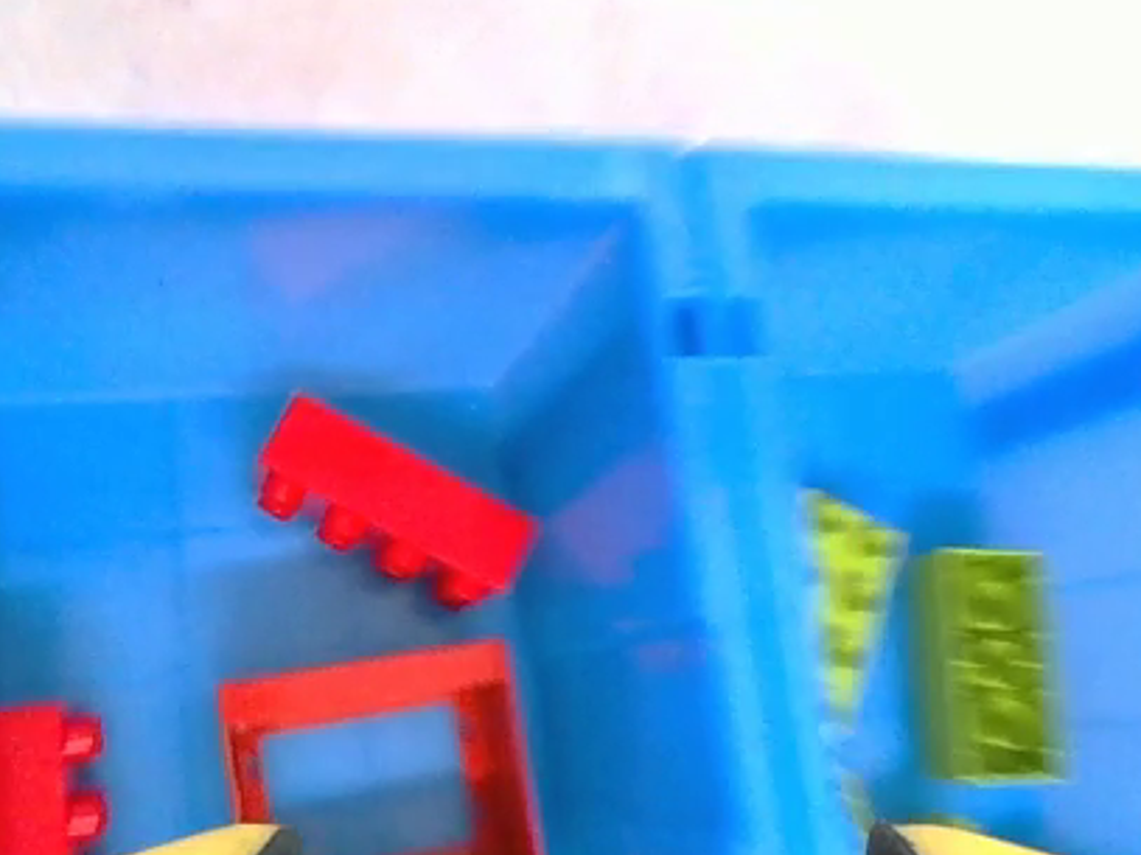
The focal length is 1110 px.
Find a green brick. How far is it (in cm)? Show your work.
Location: (991, 705)
Endpoints: (982, 551), (993, 781)
Span in pixels = √((993 - 982)² + (781 - 551)²) = 230 px
Physical span ≈ 6.4 cm
Depth = focal length · physical span / span in pixels = 1110 · 6.4 / 230 = 30.9 cm
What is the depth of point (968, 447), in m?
0.344
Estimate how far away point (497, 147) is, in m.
0.197
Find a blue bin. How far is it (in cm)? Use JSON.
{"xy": [18, 351], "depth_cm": 23.0}
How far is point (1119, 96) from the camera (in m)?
0.409
